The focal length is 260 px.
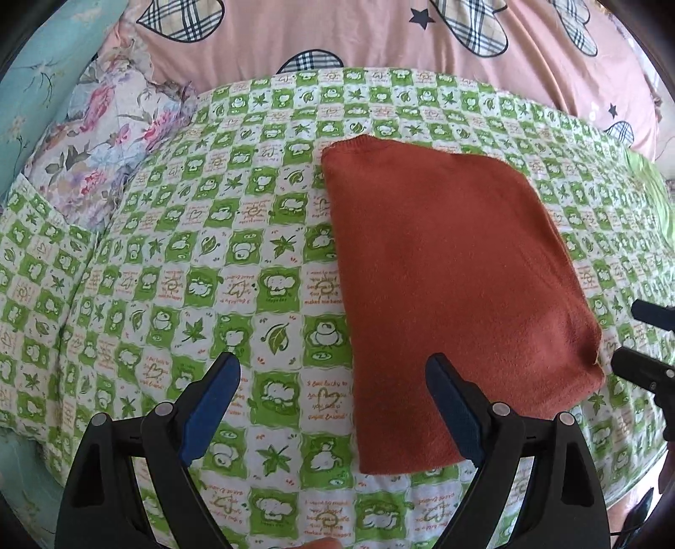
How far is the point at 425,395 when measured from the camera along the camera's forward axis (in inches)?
5.78

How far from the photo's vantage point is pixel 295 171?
0.294 m

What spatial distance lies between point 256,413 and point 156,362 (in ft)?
0.364

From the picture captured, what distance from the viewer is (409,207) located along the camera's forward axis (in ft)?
0.690

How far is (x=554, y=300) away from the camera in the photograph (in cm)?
16.0

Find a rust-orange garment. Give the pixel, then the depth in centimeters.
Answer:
[456,278], 17.7 centimeters

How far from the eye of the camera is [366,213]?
20.9 cm

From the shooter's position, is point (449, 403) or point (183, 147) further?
point (183, 147)

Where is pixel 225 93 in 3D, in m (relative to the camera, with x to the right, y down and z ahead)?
(-0.194, -0.346, 0.350)

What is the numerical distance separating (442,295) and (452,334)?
0.095ft

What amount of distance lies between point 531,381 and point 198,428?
8.06 inches

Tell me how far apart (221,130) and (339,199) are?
274 millimetres

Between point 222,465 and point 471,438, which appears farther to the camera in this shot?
point 222,465

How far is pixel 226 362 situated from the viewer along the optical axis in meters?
0.101

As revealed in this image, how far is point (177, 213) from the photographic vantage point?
28.3cm

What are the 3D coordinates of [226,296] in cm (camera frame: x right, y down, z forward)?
(-9.7, 1.2, 22.5)

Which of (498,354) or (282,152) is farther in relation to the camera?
(282,152)

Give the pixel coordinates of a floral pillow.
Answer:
(110,139)

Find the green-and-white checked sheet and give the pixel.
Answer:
(210,253)

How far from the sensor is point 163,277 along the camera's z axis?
0.239 meters

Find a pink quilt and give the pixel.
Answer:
[379, 38]
